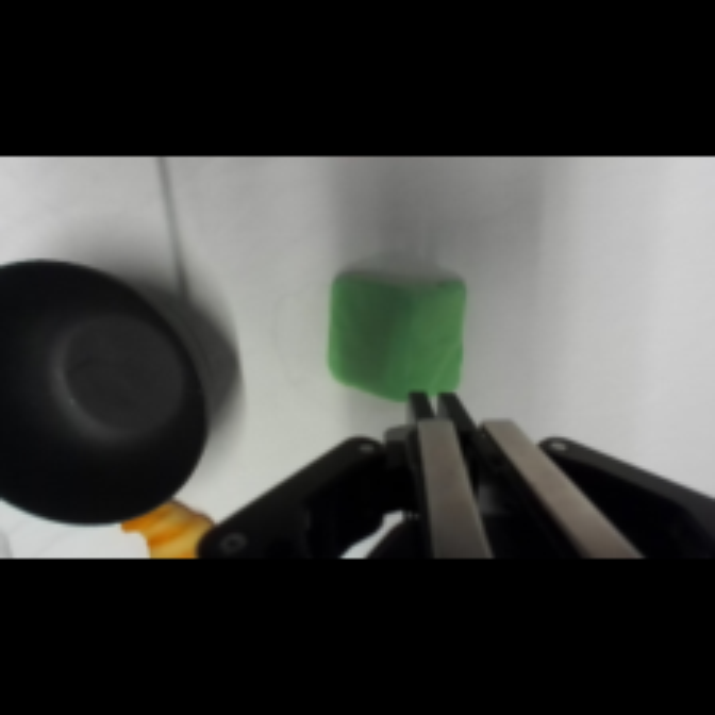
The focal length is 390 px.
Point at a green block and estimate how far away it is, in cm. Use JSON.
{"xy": [397, 330], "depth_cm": 24.8}
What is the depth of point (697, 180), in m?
0.267
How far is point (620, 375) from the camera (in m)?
0.298
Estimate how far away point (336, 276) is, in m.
0.280
